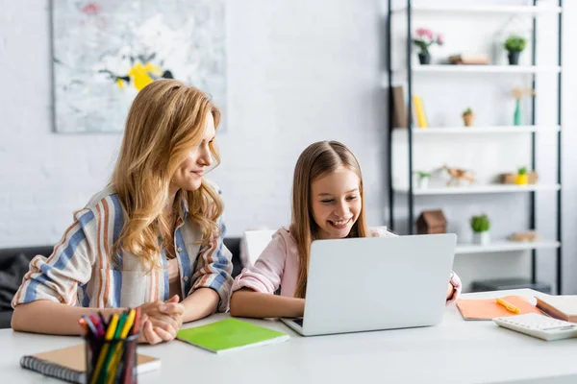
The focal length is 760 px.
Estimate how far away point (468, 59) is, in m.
3.941
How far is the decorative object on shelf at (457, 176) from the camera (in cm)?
402.3
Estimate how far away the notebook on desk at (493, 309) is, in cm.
171.6
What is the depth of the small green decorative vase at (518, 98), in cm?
411.7
